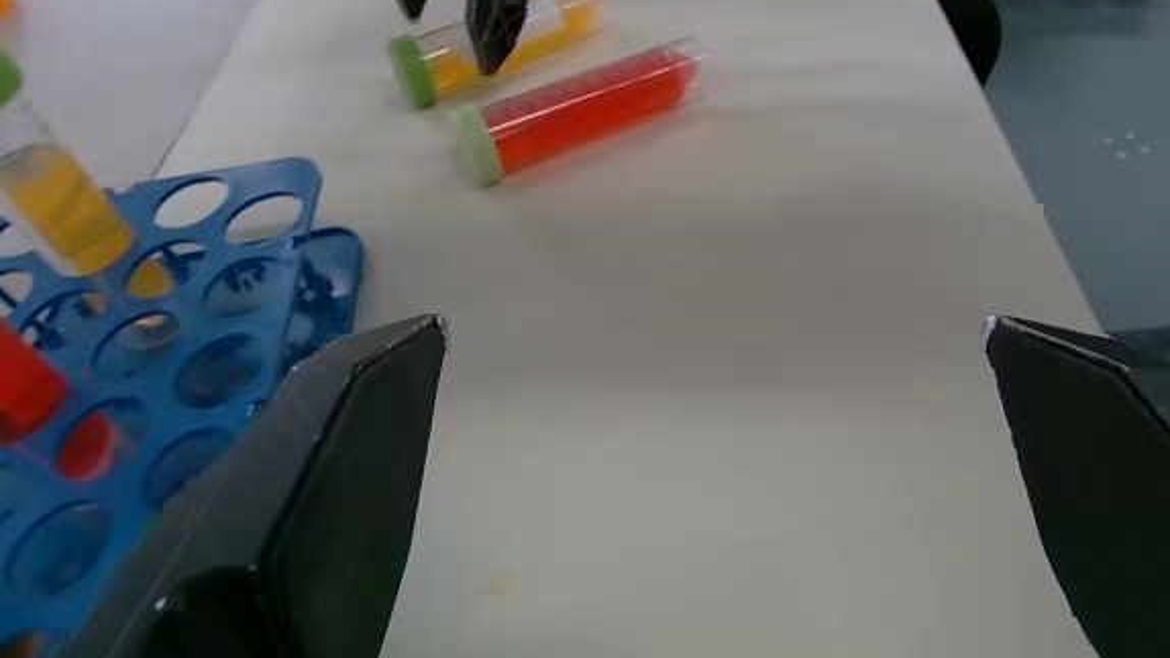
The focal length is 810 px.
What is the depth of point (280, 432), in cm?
6.9
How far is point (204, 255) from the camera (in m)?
0.293
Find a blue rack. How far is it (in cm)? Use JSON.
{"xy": [178, 367], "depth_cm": 24.7}
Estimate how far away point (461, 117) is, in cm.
33.3
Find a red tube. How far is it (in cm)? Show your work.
Pixel: (510, 137)
Endpoints: (463, 150), (698, 77)
Span in pixels = √((698 − 463)² + (150 − 77)²) = 246 px
Real span ≈ 11.0 cm
Depth = focal length × real span / span in pixels = 810 × 11.0 / 246 = 36.2 cm
